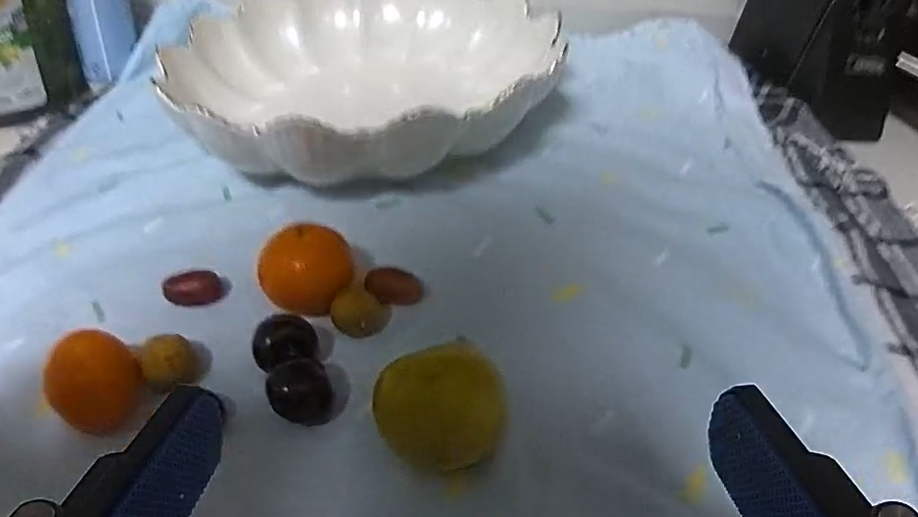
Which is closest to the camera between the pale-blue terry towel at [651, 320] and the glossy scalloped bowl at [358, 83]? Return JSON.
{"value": "pale-blue terry towel"}
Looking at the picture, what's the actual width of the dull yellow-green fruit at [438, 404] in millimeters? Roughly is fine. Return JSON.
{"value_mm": 46}
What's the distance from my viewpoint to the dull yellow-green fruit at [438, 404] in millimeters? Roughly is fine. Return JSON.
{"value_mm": 194}
